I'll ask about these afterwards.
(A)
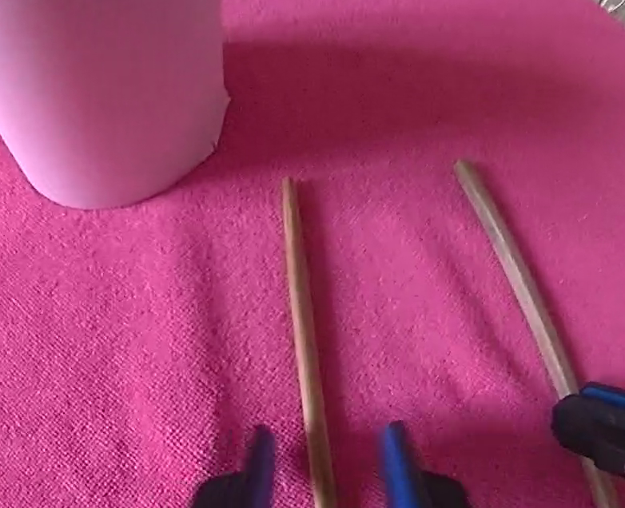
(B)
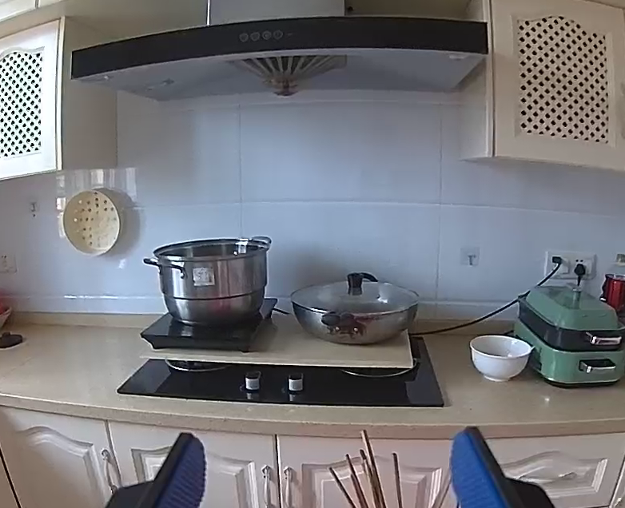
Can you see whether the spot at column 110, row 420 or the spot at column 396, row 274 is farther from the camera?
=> The spot at column 396, row 274, by depth.
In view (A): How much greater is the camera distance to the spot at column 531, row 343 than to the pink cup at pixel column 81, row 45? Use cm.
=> Something like 5.4 centimetres.
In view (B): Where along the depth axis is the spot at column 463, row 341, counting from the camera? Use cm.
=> Around 135.2 centimetres.
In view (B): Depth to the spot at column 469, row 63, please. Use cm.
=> Roughly 94.0 centimetres from the viewpoint.
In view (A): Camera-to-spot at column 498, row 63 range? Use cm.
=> 21.1 centimetres or so.
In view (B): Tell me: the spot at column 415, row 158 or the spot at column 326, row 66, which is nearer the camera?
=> The spot at column 326, row 66, it seems.
